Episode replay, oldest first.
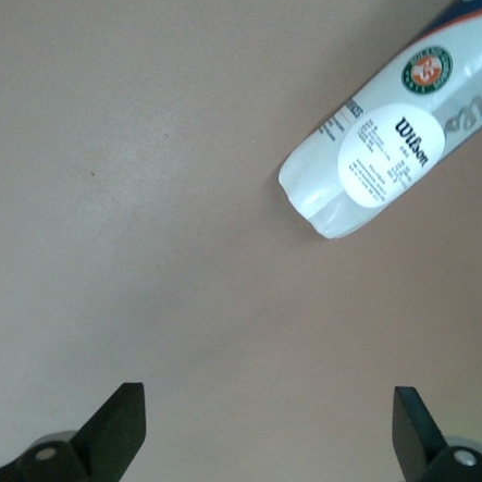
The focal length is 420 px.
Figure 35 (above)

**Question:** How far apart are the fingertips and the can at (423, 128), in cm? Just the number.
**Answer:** 18.9

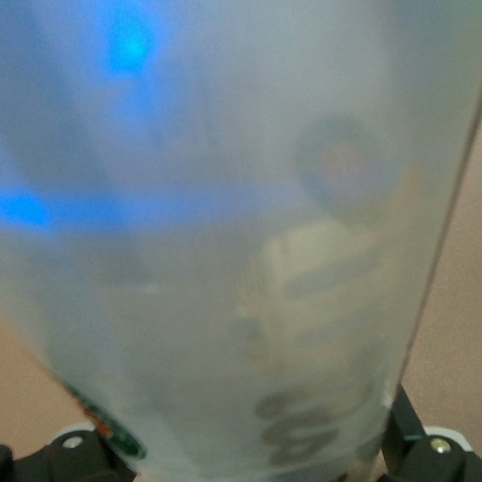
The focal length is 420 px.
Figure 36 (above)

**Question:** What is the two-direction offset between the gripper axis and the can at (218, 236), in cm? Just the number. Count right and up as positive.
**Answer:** (-0.7, 7.1)

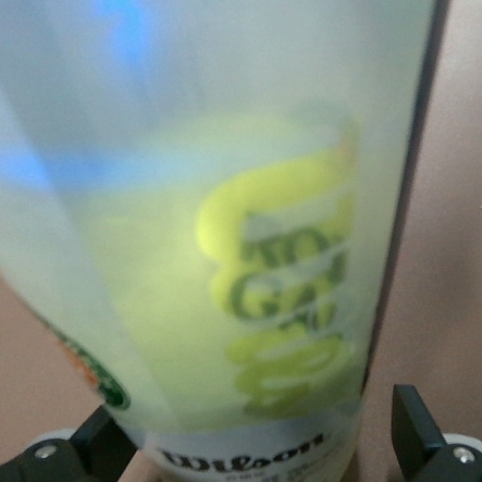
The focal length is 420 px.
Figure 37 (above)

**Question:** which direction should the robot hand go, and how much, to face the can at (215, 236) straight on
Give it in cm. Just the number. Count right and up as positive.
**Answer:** (-0.3, 7.3)

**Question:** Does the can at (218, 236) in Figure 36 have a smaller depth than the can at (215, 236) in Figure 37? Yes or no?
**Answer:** no

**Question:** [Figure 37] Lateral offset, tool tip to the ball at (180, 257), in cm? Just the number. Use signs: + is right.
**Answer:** -0.9

